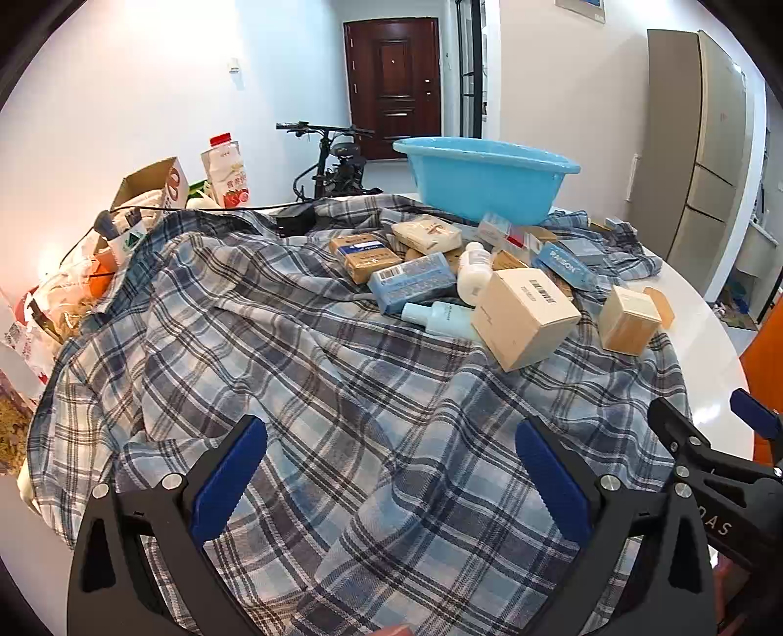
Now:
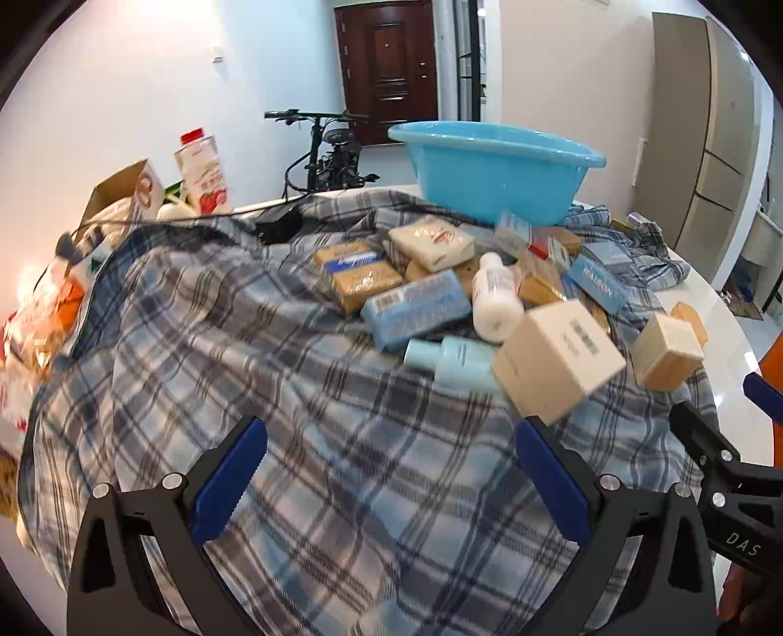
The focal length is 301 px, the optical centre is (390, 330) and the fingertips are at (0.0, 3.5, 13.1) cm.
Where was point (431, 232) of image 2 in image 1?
[426, 225]
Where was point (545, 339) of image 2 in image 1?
[508, 289]
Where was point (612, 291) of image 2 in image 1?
[575, 267]
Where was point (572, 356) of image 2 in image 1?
[529, 300]
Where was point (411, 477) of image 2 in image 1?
[406, 402]
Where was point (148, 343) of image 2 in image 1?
[181, 306]
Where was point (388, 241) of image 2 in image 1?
[391, 234]
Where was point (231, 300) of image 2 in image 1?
[258, 273]
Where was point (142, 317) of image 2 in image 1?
[176, 285]
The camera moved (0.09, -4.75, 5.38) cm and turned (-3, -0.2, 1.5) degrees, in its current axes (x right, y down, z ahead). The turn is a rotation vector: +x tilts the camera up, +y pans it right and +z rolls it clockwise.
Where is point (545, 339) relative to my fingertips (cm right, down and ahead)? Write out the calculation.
Match in image 1: (508, 289)
Lens distortion: too large to triangulate
Estimated depth ≈ 14.9 cm
Right of the camera ≈ 8.5 cm
Down from the camera ≈ 0.5 cm
From the fingertips = (right, down, depth) − fingertips = (8.5, 0.5, 14.9) − (0.0, 3.5, 13.1) = (8.5, -3.0, 1.8) cm
Between the fingers? no
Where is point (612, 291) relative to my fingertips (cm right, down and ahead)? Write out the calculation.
Match in image 1: (575, 267)
Lens distortion: too large to triangulate
Estimated depth ≈ 19.5 cm
Right of the camera ≈ 18.1 cm
Down from the camera ≈ -3.2 cm
From the fingertips = (right, down, depth) − fingertips = (18.1, -3.2, 19.5) − (0.0, 3.5, 13.1) = (18.1, -6.7, 6.4) cm
Between the fingers? no
